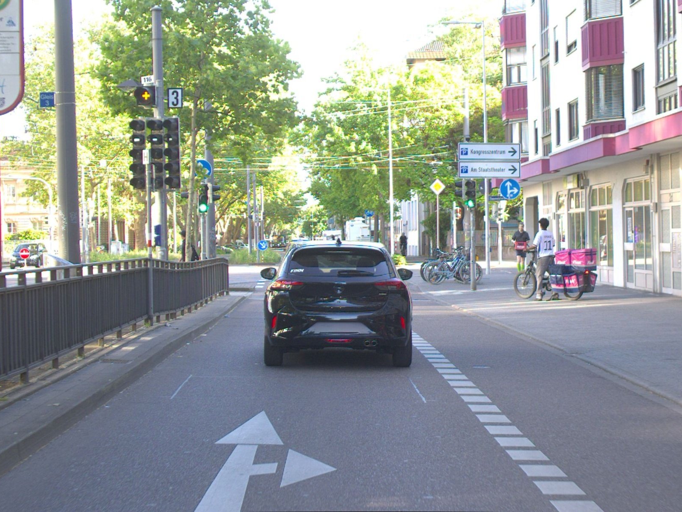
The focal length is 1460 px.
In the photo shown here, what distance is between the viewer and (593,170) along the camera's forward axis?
44.2 m

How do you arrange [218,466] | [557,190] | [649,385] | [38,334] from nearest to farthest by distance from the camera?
1. [218,466]
2. [38,334]
3. [649,385]
4. [557,190]

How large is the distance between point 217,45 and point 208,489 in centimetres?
2585

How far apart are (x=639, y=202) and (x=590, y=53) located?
7.72 m

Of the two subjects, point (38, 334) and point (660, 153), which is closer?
point (38, 334)

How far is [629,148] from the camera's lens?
35.2 meters

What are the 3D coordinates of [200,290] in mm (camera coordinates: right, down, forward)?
(-2629, 638, 27303)

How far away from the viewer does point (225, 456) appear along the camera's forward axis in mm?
9988

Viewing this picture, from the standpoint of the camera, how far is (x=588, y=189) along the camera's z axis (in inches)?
1844

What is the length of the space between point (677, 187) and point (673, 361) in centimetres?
1821

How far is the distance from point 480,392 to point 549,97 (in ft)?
134

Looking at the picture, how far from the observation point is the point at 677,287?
34861 mm

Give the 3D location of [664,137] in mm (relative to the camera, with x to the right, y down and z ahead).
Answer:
(6804, -2471, 30621)

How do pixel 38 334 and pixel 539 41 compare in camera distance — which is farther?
pixel 539 41

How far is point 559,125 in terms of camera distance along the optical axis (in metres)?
52.4

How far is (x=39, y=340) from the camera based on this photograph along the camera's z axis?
1266 centimetres

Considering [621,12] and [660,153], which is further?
[621,12]

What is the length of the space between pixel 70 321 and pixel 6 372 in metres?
2.65

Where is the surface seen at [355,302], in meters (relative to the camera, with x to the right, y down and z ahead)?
(0.16, 0.50, 15.89)

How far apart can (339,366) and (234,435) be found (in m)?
5.92

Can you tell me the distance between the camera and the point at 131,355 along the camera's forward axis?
16180mm

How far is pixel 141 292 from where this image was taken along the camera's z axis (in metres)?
19.1

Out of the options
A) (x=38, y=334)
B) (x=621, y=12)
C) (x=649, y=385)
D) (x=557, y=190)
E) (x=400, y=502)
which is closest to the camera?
(x=400, y=502)
